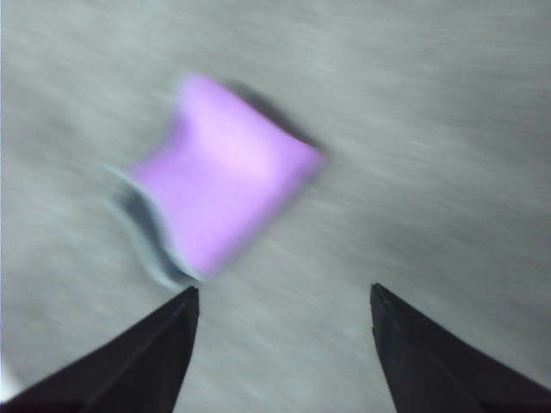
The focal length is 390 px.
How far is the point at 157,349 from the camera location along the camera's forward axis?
0.091 m

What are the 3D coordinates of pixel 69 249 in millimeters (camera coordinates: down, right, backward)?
(37, -179, -328)

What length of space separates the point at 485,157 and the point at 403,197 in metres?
0.053

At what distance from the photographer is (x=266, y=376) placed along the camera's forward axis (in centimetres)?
24.8

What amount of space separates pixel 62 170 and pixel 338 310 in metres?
0.275

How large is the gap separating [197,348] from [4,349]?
18.5 centimetres

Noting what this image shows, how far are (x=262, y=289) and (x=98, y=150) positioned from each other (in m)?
0.199

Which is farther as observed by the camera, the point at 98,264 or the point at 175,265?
the point at 98,264

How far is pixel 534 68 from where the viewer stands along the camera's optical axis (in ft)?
0.785

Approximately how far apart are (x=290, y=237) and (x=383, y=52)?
0.146 meters

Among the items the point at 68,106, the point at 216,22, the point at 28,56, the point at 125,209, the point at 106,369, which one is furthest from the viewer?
the point at 28,56

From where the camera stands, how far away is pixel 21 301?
0.331 metres

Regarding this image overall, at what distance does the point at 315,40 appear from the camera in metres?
0.297

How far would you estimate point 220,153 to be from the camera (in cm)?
26.1

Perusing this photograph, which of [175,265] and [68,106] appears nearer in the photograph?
[175,265]

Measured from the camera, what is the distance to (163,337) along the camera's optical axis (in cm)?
9.3

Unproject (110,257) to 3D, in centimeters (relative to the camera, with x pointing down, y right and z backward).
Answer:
(4.2, -13.8, -31.2)

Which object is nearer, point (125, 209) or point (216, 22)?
point (125, 209)

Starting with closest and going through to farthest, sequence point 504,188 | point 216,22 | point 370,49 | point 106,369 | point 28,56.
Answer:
1. point 106,369
2. point 504,188
3. point 370,49
4. point 216,22
5. point 28,56

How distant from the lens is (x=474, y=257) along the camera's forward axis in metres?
0.226

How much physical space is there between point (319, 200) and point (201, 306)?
0.365 ft

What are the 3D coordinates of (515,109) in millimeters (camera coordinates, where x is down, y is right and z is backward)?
(-58, 141, -238)

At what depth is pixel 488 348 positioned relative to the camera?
0.701ft
